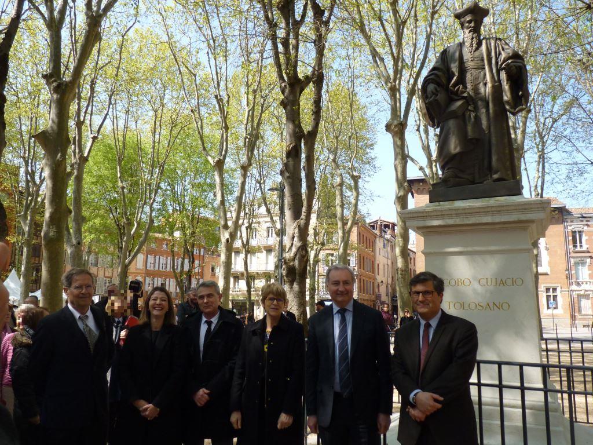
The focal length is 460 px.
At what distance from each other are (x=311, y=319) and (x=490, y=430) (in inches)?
93.3

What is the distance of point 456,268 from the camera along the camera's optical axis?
5.26 m

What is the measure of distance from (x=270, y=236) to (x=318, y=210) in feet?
97.3

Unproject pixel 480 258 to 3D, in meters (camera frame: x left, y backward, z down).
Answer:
(-2.09, -5.18, 0.40)

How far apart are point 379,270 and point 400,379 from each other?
68127 mm

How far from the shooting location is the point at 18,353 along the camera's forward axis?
388cm

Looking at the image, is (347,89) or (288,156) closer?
(288,156)

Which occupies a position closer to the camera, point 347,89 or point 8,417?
point 8,417

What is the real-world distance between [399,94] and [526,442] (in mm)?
11748

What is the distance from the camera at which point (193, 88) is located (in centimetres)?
1938

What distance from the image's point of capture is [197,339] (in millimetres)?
4465

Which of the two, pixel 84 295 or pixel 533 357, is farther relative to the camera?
pixel 533 357

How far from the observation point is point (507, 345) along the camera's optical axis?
4.86 meters

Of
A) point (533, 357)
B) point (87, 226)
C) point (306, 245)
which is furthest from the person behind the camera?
point (87, 226)

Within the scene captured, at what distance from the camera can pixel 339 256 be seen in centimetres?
2233

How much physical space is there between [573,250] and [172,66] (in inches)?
1798

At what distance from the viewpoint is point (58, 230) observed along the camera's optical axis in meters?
8.79

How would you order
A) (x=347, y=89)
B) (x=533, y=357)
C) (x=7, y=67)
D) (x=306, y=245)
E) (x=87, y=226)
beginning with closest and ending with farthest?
(x=533, y=357) → (x=7, y=67) → (x=306, y=245) → (x=347, y=89) → (x=87, y=226)

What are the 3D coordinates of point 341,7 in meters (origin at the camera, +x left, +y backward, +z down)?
(-1.11, -11.21, -5.27)

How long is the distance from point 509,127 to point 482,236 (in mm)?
1444

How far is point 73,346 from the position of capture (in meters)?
3.83

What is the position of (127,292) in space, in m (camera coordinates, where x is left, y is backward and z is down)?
(2.28, -6.16, 0.95)

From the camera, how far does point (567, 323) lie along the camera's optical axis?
149 feet
